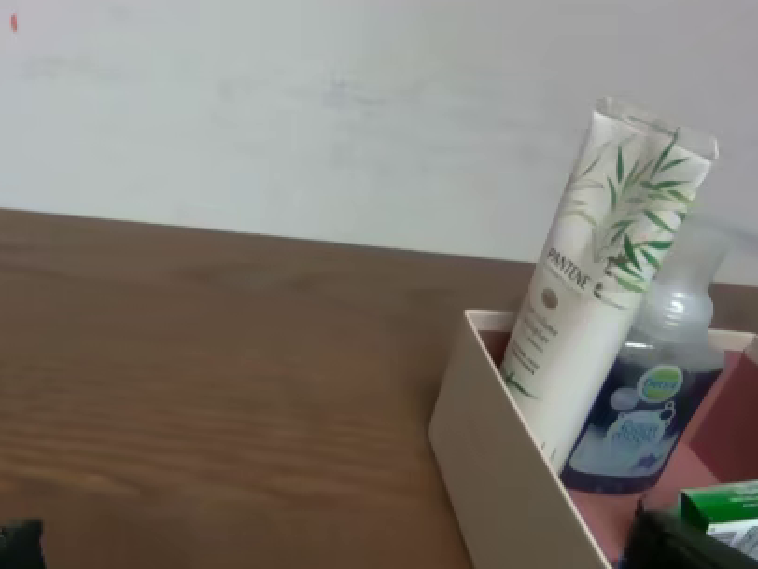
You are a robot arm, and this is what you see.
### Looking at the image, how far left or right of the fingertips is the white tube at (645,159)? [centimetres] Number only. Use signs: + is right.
13.1

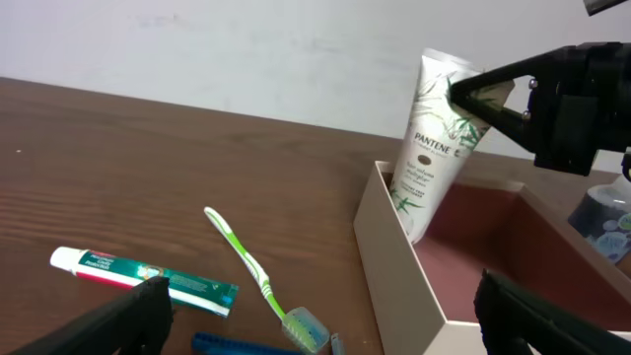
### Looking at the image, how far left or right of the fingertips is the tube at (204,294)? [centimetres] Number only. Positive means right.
-9.1

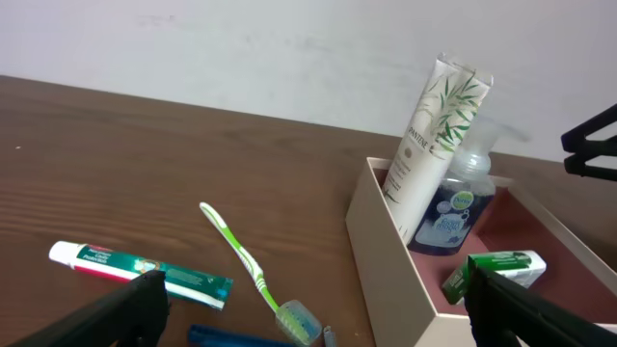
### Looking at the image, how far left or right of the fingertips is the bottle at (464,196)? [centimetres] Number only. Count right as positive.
15.8

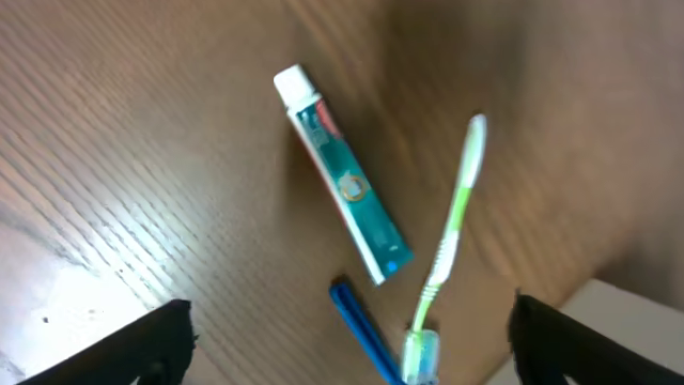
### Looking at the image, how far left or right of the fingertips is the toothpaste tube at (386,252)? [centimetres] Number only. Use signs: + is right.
2.8

